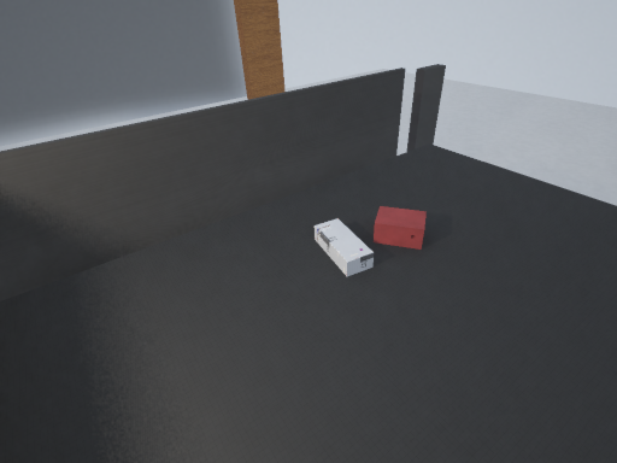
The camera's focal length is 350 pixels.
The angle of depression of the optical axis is 35°.
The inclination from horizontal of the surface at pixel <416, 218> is 0°.
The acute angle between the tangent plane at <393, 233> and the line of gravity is 0°.
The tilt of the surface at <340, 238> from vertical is 90°.
